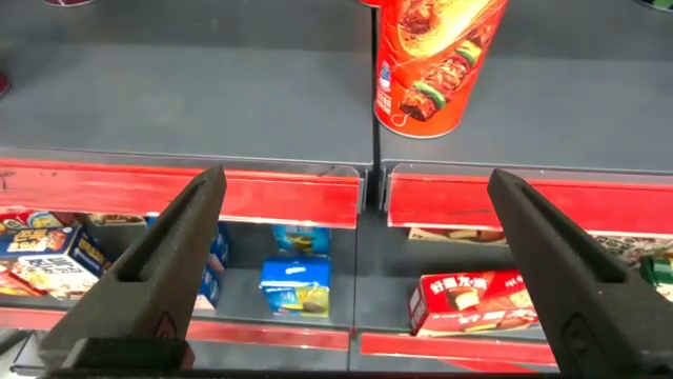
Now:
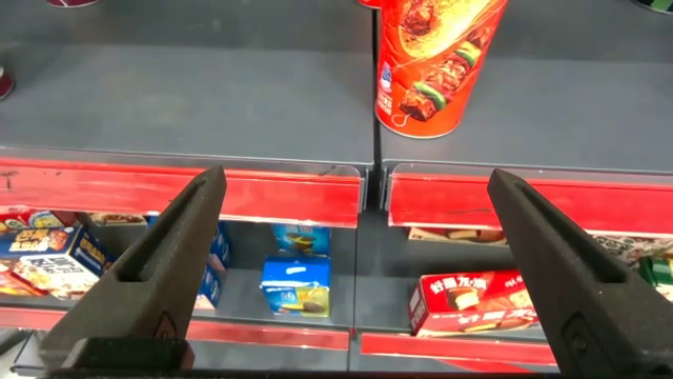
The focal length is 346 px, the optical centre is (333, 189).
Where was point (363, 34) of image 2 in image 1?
[362, 32]
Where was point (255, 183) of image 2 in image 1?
[254, 184]
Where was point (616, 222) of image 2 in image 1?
[617, 222]
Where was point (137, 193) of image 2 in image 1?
[135, 193]
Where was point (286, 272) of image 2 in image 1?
[286, 272]
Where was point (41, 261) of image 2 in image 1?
[39, 261]
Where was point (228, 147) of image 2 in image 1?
[226, 147]
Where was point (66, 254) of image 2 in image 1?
[65, 254]
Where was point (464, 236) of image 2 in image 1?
[464, 236]
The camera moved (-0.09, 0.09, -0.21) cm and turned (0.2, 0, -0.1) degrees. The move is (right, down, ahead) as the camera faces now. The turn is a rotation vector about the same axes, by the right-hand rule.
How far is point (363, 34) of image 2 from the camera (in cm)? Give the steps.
Same point in image 1: (362, 32)
Lens distortion: small
Corrected for the turn = (362, 32) rotated by (-0.2, 0, 0.1) degrees = (362, 34)
Disparity in x = 362 - 363 = -1 px, too small to triangulate
Estimated depth ~ 33.5 cm
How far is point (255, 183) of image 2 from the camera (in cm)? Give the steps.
Same point in image 1: (254, 184)
Lens distortion: small
Corrected for the turn = (254, 184) rotated by (-0.2, 0, 0.1) degrees = (254, 185)
Disparity in y = 185 - 183 = 2 px, too small to triangulate
Estimated depth ~ 23.5 cm
